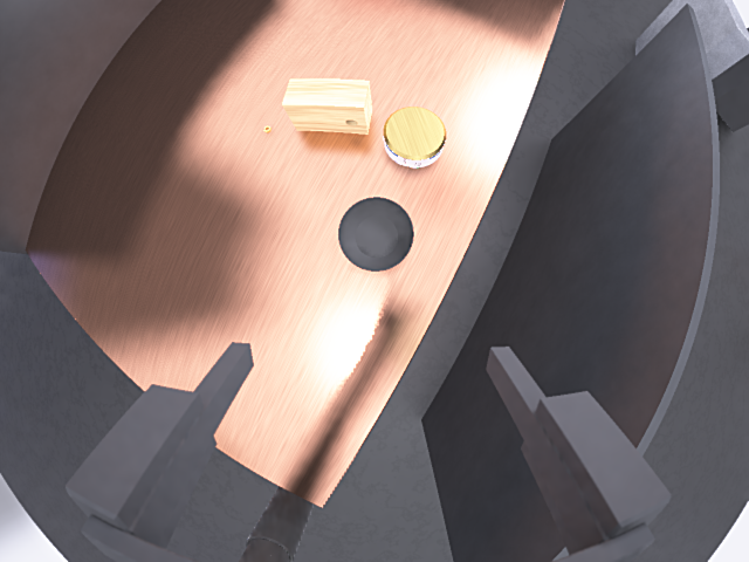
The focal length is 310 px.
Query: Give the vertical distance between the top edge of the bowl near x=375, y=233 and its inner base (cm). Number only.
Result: 2.3
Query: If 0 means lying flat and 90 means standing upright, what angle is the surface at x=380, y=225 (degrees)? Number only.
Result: 0
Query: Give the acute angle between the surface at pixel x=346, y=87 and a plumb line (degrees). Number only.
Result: 90
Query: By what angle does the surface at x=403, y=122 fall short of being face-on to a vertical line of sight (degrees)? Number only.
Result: 0
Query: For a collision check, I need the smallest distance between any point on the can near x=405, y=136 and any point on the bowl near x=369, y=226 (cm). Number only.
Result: 5.8
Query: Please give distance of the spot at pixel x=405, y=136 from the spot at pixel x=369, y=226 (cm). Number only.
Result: 13.0
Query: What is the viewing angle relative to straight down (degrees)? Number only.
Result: 3
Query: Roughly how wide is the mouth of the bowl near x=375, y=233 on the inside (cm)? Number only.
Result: 9.3
